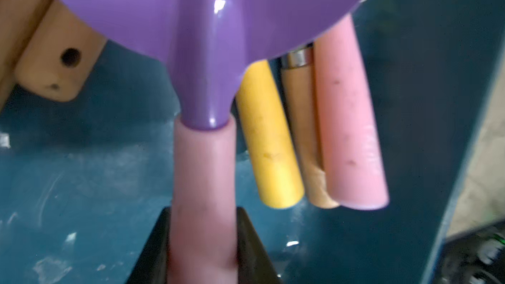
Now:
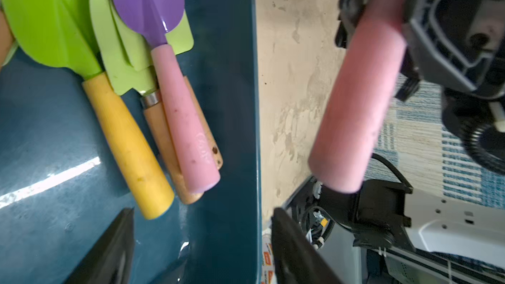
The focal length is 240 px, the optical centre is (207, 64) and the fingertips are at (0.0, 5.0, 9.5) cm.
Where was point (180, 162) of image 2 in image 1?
[326, 155]
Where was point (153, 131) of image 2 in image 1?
[290, 99]
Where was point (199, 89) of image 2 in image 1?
[368, 62]
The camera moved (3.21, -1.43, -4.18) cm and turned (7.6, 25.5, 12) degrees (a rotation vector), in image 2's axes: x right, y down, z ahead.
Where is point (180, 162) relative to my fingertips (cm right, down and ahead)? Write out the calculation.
Match in image 1: (326, 155)
Lens distortion: small
Without the rotation = (326, 155) rotated by (-7.6, -25.5, -12) degrees = (232, 165)
Parallax in x = 232 - 180 = 52 px
Pixels from centre = 232 - 207 = 25 px
Depth = (focal length * move right - pixels from centre * move ahead) / parallax = (240 * 3.21 - 25 * (-4.18)) / 52 = (770.4 - (-104.5)) / 52 = 874.9 / 52 = 16.8 cm
Right of the camera ≈ -1.8 cm
Down from the camera ≈ 6.5 cm
From the fingertips = (right, down, depth) - fingertips = (-1.8, 6.5, 16.8) - (0.0, 5.0, 9.5) = (-1.8, 1.5, 7.3) cm
Would the fingertips close on that exact spot? no
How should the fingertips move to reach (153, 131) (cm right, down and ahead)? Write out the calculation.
Match in image 1: (290, 99)
Lens distortion: small
Without the rotation = (290, 99) rotated by (-7.6, -25.5, -12) degrees = (190, 123)
Parallax in x = 190 - 153 = 37 px
Pixels from centre = 190 - 207 = -17 px
Depth = (focal length * move right - pixels from centre * move ahead) / parallax = (240 * 3.21 - (-17) * (-4.18)) / 37 = (770.4 - 71.06) / 37 = 699.34 / 37 = 18.9 cm
Right of the camera ≈ -4.2 cm
Down from the camera ≈ 4.9 cm
From the fingertips = (right, down, depth) - fingertips = (-4.2, 4.9, 18.9) - (0.0, 5.0, 9.5) = (-4.2, -0.1, 9.4) cm
Would the fingertips close on that exact spot? no
